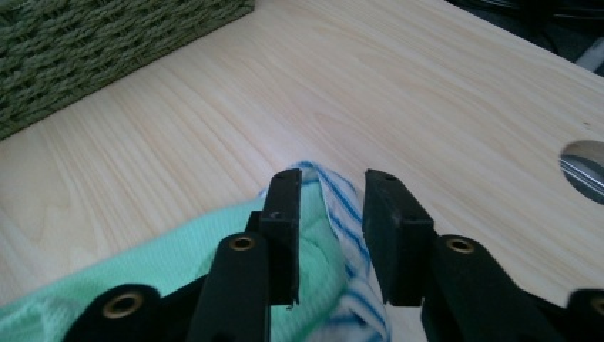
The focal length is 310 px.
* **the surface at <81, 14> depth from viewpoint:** 20 centimeters
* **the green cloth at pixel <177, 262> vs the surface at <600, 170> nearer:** The green cloth at pixel <177, 262>
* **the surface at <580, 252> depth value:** 17 centimeters
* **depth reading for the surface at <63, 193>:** 20 centimeters
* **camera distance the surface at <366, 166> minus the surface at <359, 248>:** 3 centimeters
